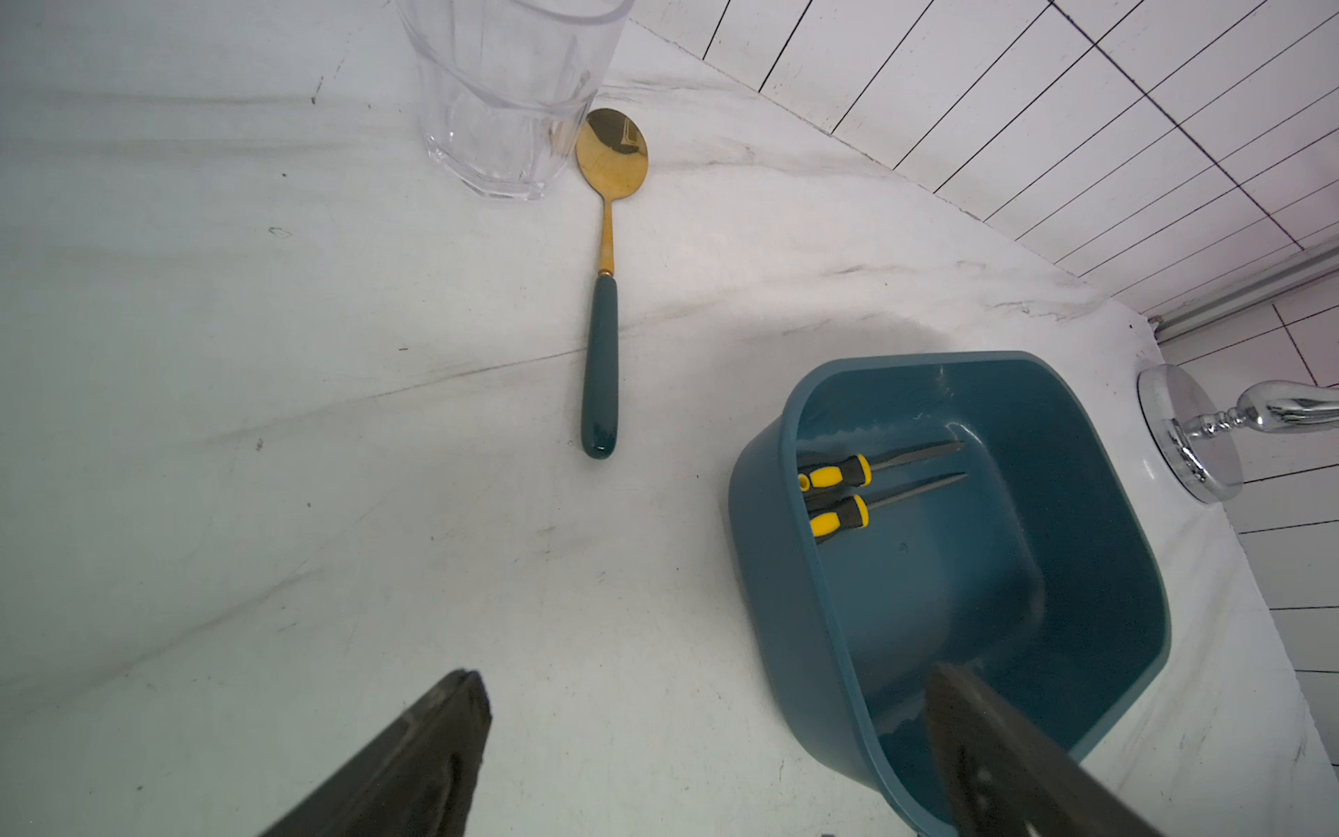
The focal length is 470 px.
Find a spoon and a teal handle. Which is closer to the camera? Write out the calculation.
Spoon: at (611, 146), depth ≈ 24.4 cm
Teal handle: at (602, 350), depth ≈ 21.0 cm
Depths: 21.0 < 24.4
Closer: teal handle
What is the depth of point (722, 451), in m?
0.233
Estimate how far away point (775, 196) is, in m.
0.326
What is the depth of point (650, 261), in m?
0.253
